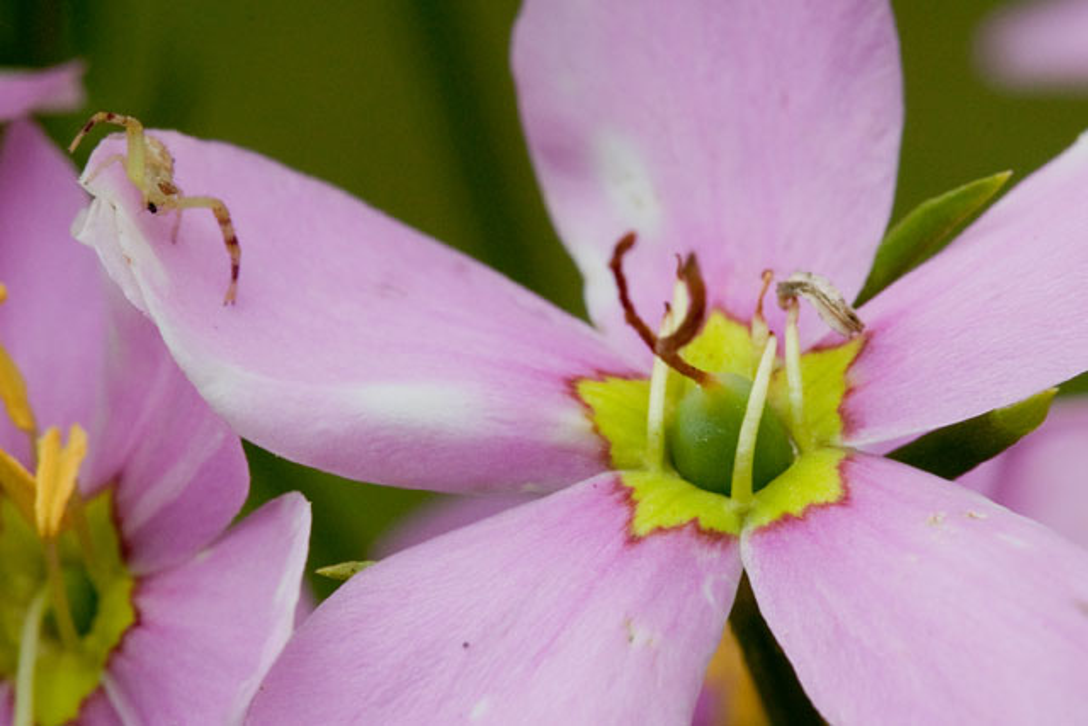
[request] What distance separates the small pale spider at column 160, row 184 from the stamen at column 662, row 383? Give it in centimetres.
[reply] 1.4 centimeters
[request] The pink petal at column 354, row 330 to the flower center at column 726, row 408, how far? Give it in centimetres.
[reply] 1.0 centimeters
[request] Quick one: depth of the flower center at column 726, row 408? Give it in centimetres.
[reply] 7.2 centimeters
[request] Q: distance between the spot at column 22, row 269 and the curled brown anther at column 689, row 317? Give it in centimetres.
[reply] 2.2 centimeters
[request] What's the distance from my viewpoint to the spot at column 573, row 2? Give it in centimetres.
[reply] 7.8 centimeters
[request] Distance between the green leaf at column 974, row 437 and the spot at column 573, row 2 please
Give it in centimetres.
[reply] 1.8 centimeters
